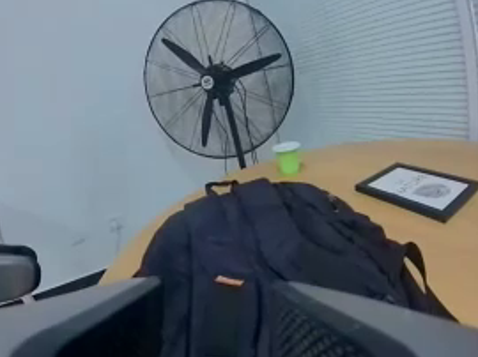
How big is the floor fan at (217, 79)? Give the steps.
Physical size ≈ 75.9 cm
Opposite edges: (193, 152), (243, 3)
Size in the image = √((243 − 193)² + (152 − 3)²) = 157 px
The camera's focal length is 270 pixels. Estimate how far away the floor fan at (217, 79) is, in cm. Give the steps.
Distance = focal length × physical size / size in the image = 270 × 75.9 / 157 = 130.5 cm
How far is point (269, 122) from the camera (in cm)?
123.4
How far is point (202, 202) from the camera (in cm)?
52.9
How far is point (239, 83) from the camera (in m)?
1.326
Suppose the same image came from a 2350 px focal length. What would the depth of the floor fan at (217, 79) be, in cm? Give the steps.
Distance = focal length × physical size / size in the image = 2350 × 75.9 / 157 = 1136.1 cm
